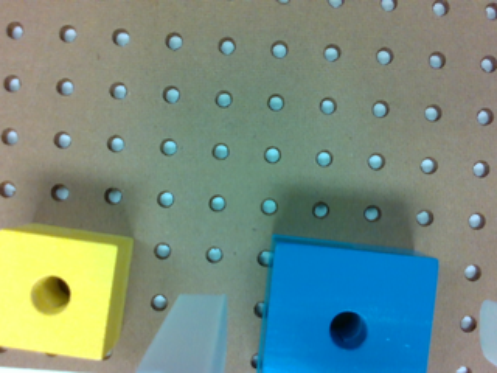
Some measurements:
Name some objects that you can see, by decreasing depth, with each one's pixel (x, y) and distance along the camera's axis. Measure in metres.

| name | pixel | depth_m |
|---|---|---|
| yellow block | [62, 291] | 0.226 |
| blue block | [333, 306] | 0.203 |

